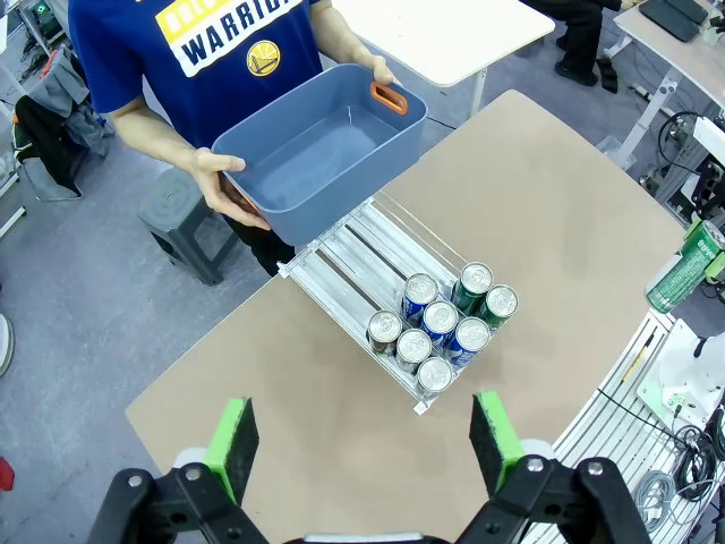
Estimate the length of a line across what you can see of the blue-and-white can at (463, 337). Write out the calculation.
Physical span ≈ 4.7 cm
Endpoints: (455, 330), (478, 352)
Span in the image = √((478 - 455)² + (352 - 330)²) = 32 px
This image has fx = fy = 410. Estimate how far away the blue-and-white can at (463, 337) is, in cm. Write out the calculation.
Depth = focal length · physical span / span in the image = 410 · 4.7 / 32 = 60.2 cm
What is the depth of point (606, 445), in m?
0.738
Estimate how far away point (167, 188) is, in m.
1.468
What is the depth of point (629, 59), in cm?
229.6
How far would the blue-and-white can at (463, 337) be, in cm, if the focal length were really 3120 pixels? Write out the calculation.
Depth = focal length · physical span / span in the image = 3120 · 4.7 / 32 = 458.2 cm
